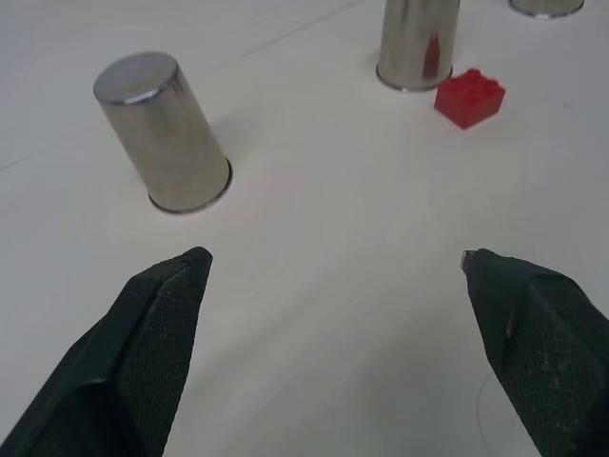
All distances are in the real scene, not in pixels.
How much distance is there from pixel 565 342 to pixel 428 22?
0.247 meters

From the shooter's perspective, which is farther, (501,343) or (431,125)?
(431,125)

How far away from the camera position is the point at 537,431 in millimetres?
70

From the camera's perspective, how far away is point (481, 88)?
0.827 feet

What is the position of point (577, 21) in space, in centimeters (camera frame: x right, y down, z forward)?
(23.3, -17.9, 31.7)

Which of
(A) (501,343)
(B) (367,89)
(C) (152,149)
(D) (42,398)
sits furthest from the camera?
(B) (367,89)

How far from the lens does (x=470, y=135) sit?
0.258m

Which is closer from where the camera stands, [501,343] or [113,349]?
[113,349]

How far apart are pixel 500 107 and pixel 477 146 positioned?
0.147 feet

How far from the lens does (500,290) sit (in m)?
0.081

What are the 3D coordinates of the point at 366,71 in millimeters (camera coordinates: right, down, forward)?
(52, -133, 314)

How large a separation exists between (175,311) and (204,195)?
18.2 centimetres

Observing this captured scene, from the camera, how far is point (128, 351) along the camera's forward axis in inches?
2.36

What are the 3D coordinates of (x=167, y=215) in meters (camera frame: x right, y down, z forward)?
(-0.094, -0.010, 0.259)

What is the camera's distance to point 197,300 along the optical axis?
92 millimetres

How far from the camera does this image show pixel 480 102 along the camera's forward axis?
245 millimetres

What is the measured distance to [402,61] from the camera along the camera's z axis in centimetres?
27.6

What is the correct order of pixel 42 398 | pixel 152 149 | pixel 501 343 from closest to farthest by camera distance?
pixel 42 398, pixel 501 343, pixel 152 149

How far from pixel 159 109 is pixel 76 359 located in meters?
0.166

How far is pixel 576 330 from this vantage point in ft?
0.204

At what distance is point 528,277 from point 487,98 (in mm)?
213

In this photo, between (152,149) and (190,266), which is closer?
(190,266)
